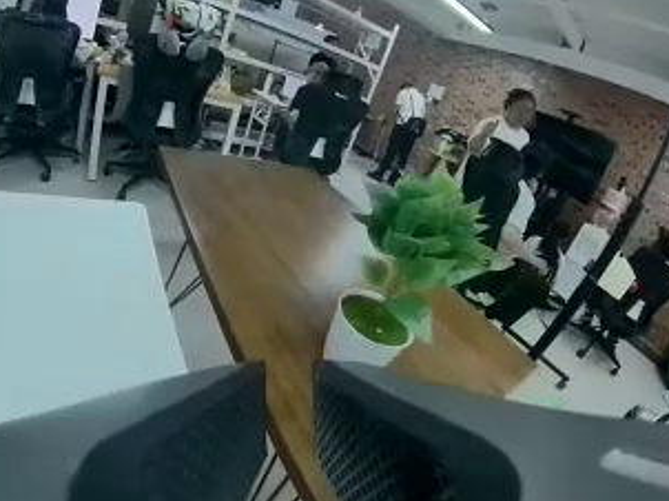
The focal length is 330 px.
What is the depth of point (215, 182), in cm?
86.7
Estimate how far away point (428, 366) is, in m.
0.50
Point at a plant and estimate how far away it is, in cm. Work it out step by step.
Position in the image: (419, 222)
Opposite edges: (382, 292), (461, 193)
Size in pixels = √((461 − 382)² + (292 − 193)²) = 127 px
Real size ≈ 14.7 cm
Depth = focal length × real size ÷ size in pixels = 330 × 14.7 ÷ 127 = 38.2 cm
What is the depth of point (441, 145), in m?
4.57
